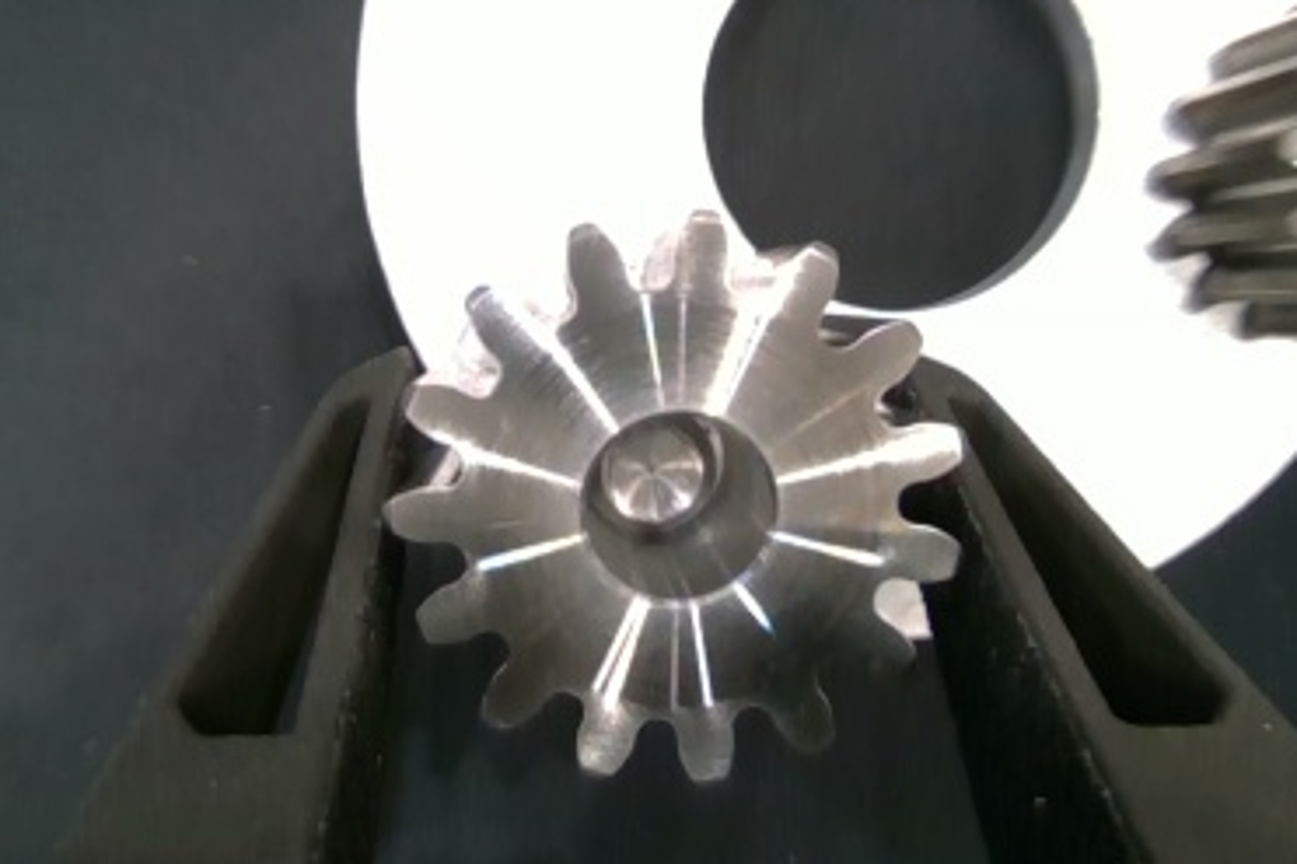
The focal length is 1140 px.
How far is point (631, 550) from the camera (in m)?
0.096
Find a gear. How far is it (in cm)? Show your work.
Position in the image: (679, 466)
Edges: (500, 723), (833, 265)
Span in the image = sqrt((833 - 500)^2 + (723 - 265)^2) = 566 px
Real span ≈ 4.8 cm
Depth = focal length * real span / span in the image = 1140 * 4.8 / 566 = 9.7 cm
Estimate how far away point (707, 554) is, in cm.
9.5
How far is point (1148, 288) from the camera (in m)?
0.143
